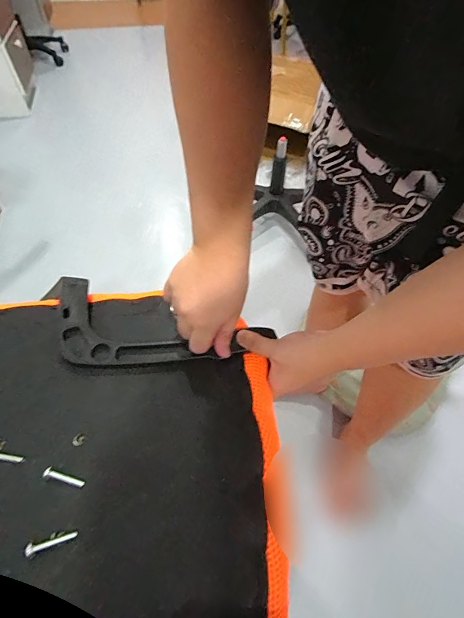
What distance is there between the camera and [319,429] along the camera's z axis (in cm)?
81.2

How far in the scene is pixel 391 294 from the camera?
0.30 meters

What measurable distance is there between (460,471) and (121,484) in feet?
3.70

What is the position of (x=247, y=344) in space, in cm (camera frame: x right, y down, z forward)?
(1.7, 3.9, 36.5)

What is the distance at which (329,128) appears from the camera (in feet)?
1.28

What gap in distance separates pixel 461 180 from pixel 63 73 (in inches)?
100.88

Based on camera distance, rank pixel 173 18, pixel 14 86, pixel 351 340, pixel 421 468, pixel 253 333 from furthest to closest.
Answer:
pixel 14 86
pixel 421 468
pixel 253 333
pixel 351 340
pixel 173 18

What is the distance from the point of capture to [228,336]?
0.34 metres

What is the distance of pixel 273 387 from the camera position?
355 millimetres

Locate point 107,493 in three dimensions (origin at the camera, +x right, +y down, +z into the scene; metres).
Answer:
(-0.116, 0.172, 0.308)

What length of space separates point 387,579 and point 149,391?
3.426ft

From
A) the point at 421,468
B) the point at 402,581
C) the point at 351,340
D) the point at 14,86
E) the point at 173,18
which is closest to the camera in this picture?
the point at 173,18

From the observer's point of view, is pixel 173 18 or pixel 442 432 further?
pixel 442 432

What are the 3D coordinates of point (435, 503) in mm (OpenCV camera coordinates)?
(607, 581, 988)

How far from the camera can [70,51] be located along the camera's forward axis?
2.18 metres

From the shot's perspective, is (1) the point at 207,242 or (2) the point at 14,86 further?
(2) the point at 14,86

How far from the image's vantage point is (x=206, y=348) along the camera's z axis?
13.26 inches

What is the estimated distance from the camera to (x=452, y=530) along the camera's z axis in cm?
92.9

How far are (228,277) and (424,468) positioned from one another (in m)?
1.11

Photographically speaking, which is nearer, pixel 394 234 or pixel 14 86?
pixel 394 234

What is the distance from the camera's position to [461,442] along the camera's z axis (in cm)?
106.5

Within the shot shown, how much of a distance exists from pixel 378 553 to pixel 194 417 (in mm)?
1021

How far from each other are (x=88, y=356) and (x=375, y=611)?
1090mm
